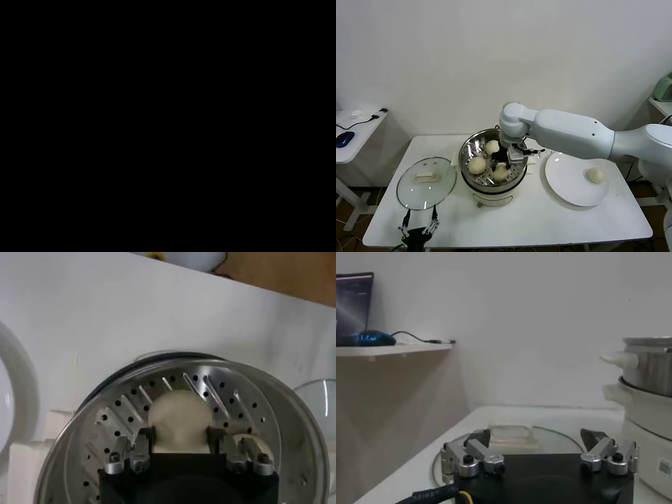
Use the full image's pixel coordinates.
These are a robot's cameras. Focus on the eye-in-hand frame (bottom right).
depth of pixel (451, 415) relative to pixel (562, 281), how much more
Pixel (451, 415) sits 6.6 in further back.
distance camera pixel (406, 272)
I'd say 31.6 in.
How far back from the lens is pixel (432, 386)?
Estimated at 32.9 in.
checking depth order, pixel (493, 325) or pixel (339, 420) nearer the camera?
pixel (493, 325)
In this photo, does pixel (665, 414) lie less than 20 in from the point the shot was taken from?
yes
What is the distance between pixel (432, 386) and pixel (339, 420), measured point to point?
Roughly 18.2 in in a straight line.
